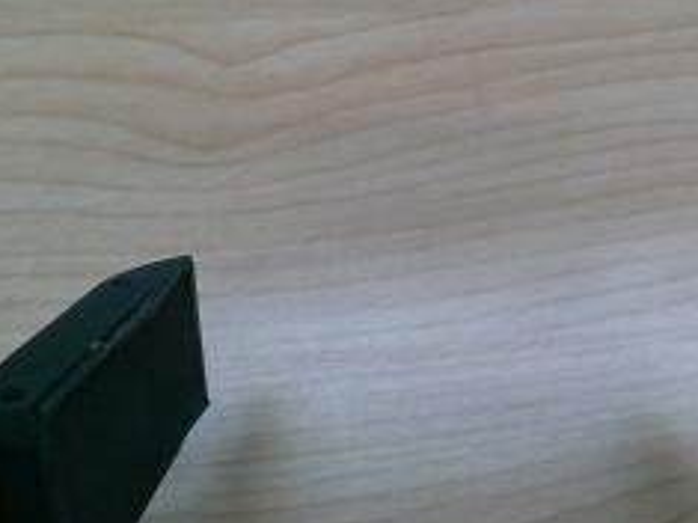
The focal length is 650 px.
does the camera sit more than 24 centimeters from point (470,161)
No

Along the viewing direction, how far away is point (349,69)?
About 15.3 centimeters

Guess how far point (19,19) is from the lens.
About 16.7 centimeters

